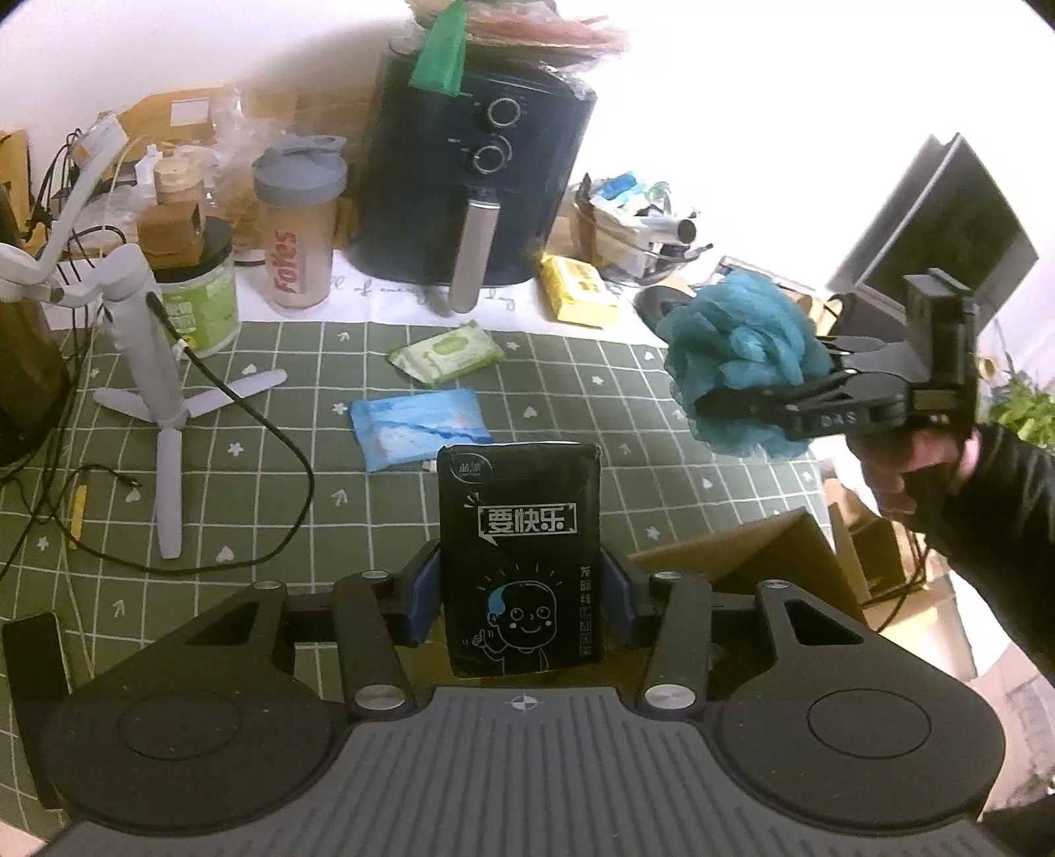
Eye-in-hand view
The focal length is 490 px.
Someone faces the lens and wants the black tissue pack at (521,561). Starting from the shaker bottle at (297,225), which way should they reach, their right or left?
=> left
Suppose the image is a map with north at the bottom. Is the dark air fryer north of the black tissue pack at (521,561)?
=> no
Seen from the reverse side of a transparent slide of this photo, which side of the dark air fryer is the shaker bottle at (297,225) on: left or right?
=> right
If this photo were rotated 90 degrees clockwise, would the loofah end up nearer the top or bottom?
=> bottom
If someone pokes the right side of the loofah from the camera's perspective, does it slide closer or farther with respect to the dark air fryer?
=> closer
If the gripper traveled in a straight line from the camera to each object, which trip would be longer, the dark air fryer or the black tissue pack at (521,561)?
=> the dark air fryer
